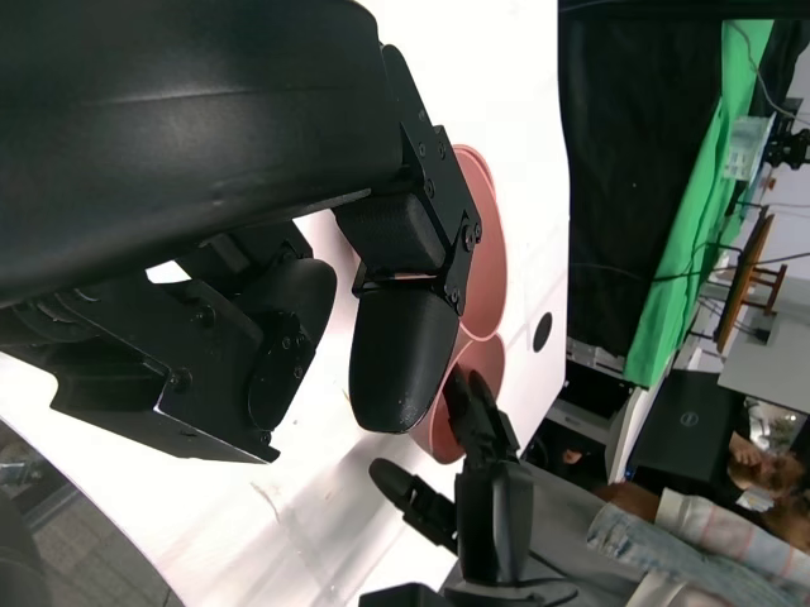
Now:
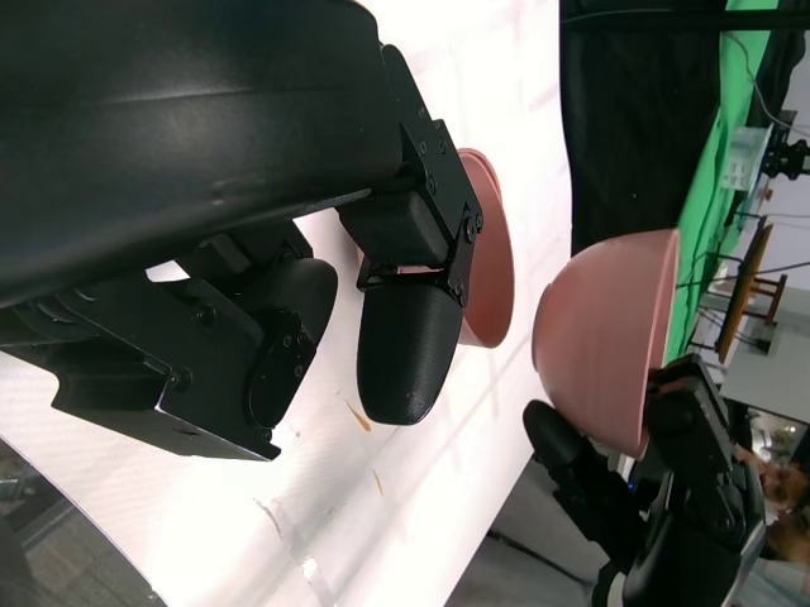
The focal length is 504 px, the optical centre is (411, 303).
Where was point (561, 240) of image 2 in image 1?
[559, 230]
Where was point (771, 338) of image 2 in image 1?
[770, 328]
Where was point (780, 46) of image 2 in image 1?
[784, 33]
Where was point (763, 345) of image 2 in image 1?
[762, 335]
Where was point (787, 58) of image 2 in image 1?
[792, 46]
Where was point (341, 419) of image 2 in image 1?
[338, 409]
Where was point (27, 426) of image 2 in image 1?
[32, 415]
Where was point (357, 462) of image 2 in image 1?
[354, 449]
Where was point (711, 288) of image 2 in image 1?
[712, 278]
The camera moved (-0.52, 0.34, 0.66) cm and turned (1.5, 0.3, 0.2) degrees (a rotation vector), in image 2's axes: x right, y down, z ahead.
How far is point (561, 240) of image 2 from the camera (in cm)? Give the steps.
In image 1: (559, 230)
Lens distortion: small
Corrected for the turn = (559, 230) rotated by (-1.5, -0.3, -0.2) degrees = (555, 243)
Parallax in x = 555 - 561 = -6 px, too small to triangulate
Estimated depth ~ 65.1 cm
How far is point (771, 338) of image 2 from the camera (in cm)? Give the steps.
In image 1: (770, 328)
Lens distortion: small
Corrected for the turn = (770, 328) rotated by (-1.5, -0.3, -0.2) degrees = (767, 340)
Parallax in x = 767 - 771 = -4 px, too small to triangulate
Estimated depth ~ 139.2 cm
